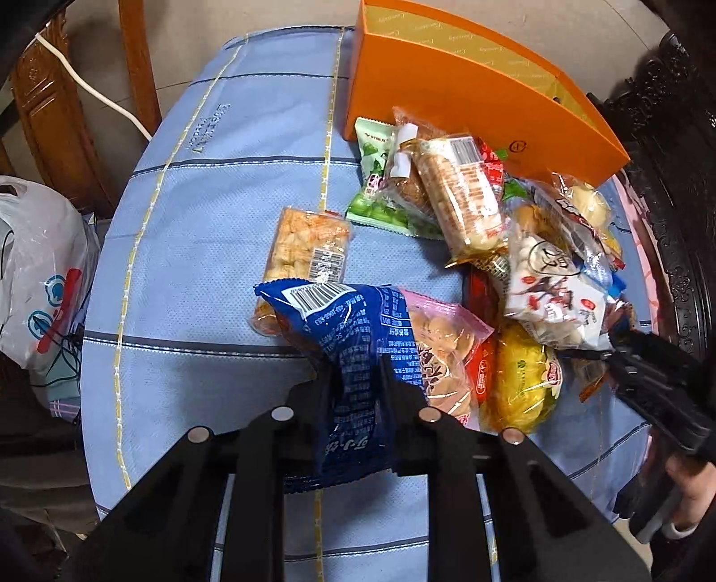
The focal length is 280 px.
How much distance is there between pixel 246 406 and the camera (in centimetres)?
16.1

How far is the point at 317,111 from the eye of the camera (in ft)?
0.79

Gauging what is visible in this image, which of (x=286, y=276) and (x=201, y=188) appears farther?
(x=201, y=188)

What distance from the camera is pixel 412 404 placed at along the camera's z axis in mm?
85

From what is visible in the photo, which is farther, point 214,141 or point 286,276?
point 214,141

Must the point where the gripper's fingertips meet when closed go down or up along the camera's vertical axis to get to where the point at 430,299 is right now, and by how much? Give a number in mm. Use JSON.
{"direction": "up", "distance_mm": 32}

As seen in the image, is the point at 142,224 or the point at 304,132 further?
the point at 304,132

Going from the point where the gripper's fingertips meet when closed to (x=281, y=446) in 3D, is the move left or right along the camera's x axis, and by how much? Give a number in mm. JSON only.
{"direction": "left", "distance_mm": 21}

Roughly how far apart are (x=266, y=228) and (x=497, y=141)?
0.23 m

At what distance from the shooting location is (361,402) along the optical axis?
0.351 feet

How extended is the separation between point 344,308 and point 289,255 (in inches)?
2.66

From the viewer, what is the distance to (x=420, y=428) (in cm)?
7.4

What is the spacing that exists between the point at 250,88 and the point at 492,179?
0.935ft

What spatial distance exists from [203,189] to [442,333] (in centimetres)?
22.0

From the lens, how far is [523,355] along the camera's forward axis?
0.16 m

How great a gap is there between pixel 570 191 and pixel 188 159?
0.39m

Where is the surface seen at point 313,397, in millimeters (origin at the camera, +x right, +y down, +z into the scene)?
(-14, 35, 88)

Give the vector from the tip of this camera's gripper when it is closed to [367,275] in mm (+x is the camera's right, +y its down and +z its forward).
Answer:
(8, -49, 67)

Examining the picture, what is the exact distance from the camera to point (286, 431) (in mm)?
71

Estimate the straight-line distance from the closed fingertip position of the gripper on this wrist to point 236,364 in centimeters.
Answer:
8.8

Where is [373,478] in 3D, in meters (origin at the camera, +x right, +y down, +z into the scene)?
(0.012, 0.125, 0.158)

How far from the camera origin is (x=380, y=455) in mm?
106

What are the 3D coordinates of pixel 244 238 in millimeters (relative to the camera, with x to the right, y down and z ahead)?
(-83, -42, 191)

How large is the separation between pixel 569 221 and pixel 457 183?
88 mm

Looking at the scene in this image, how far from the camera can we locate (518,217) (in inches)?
8.43
